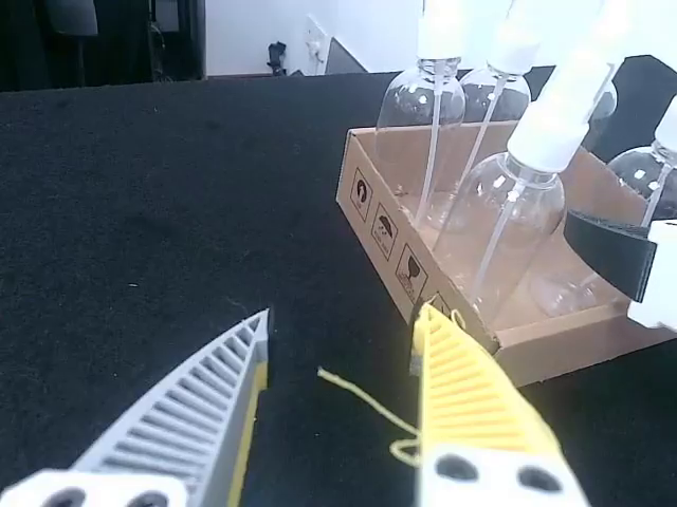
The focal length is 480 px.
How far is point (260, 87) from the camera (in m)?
0.40
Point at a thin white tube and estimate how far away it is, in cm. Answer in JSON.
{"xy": [424, 203], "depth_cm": 28.0}
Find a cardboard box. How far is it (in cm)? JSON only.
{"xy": [536, 348], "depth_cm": 20.1}
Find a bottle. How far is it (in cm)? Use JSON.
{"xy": [424, 97], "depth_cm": 24.2}
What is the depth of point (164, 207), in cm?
28.4
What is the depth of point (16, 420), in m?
0.19
